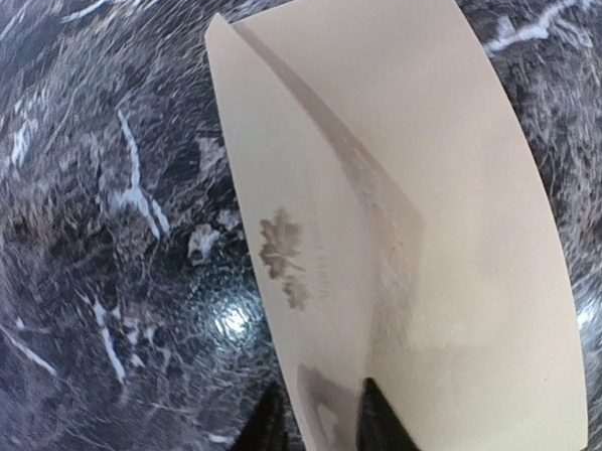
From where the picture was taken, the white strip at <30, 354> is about 14.2 centimeters away.
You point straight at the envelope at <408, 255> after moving 2.9 centimeters right and 2.8 centimeters up.
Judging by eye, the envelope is 11.2 centimeters from the camera.
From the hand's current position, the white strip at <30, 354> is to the left.
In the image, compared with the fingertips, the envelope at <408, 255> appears higher.
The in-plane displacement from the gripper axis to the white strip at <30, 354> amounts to 16.8 centimeters left and 4.8 centimeters down.
